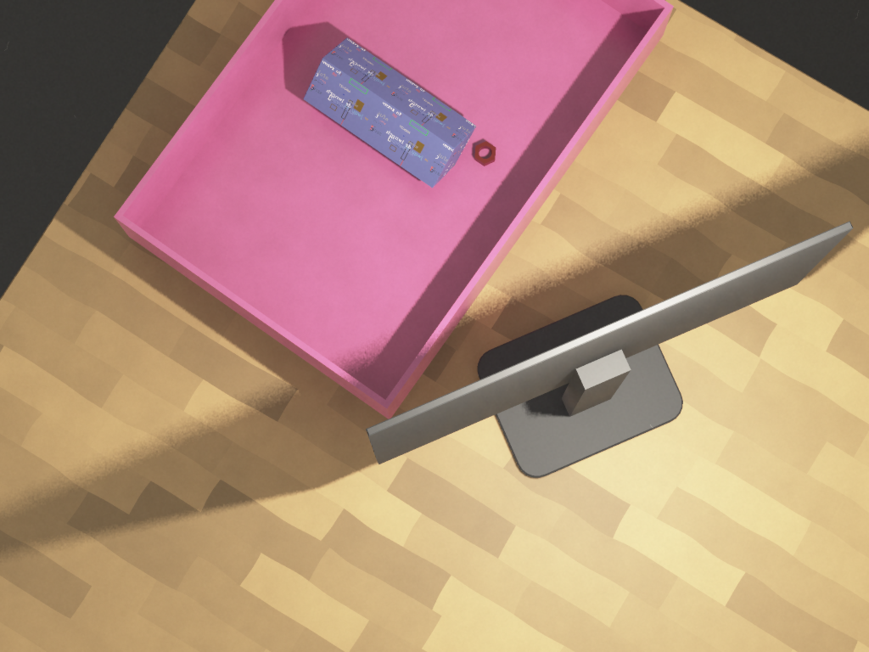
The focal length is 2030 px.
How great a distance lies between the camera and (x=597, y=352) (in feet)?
7.124

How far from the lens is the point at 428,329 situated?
8.250 feet

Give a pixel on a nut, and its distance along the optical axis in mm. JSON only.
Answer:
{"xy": [488, 147], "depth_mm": 2539}

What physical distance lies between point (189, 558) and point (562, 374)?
54.9 cm

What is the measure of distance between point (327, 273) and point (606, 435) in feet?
1.309

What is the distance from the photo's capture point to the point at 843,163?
2.549 metres

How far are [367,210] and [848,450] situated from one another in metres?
0.664

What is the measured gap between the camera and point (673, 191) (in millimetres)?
2544

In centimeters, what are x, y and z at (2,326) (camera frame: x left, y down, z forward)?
(53.8, 0.1, 252.0)

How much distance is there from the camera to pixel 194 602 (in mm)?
2467

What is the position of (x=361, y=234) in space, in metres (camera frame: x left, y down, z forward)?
(0.092, -0.114, 2.533)

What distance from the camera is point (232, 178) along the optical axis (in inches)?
100.20

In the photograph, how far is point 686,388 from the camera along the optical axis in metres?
2.505

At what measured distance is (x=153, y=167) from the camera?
242.8cm

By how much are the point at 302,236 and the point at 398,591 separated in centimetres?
45.6

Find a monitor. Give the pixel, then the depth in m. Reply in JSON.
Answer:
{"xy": [592, 370], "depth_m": 2.227}
